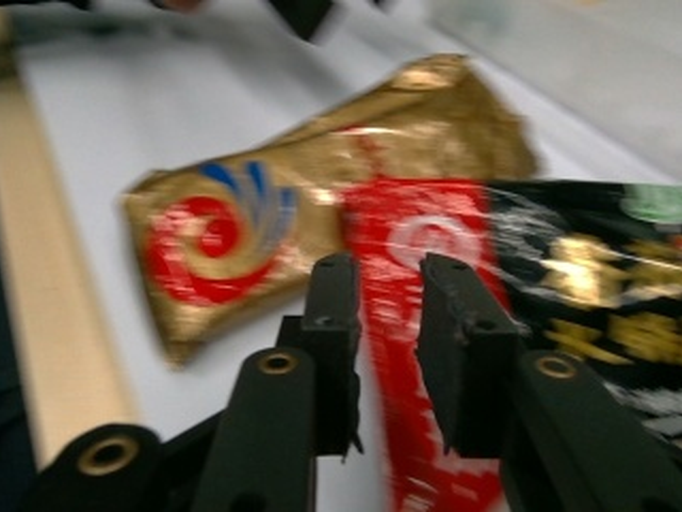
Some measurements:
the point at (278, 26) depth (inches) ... 12.5
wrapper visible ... 1
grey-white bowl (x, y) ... can't see any grey-white bowl
